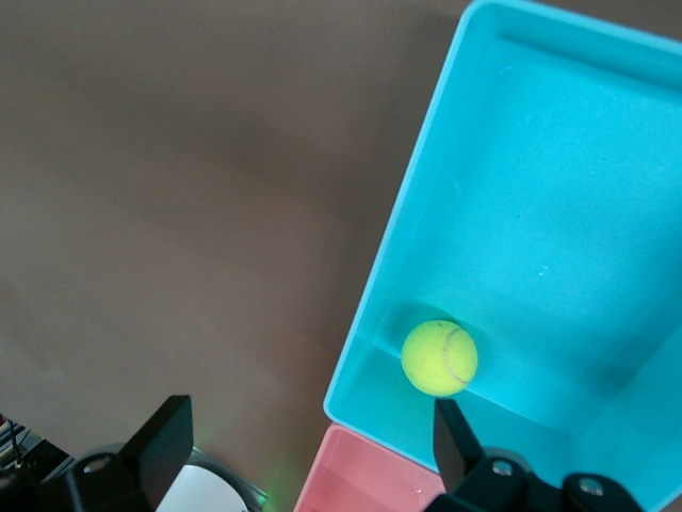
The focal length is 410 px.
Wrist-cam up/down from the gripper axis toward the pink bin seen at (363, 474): Down
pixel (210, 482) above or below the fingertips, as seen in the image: Below
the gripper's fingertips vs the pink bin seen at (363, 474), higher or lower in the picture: Higher
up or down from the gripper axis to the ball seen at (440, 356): Down
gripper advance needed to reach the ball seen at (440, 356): 17.4 cm
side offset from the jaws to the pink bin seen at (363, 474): Right: 3.9 cm
